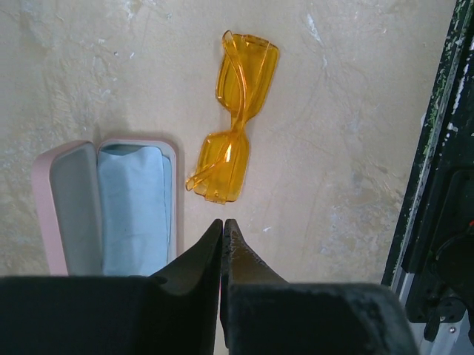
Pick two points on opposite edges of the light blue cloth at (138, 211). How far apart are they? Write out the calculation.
Real size ~ 6.4 cm
Edges: (102, 211), (170, 211)
Apparent size = 170 - 102 = 68 px
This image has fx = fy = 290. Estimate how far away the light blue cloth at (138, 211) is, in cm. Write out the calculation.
Depth = focal length * real size / apparent size = 290 * 6.4 / 68 = 27.3 cm
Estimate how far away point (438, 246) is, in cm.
31.0
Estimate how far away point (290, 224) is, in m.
0.306
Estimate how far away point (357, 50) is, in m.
0.248
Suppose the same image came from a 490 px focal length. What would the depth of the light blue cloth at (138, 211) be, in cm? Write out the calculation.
Depth = focal length * real size / apparent size = 490 * 6.4 / 68 = 46.1 cm
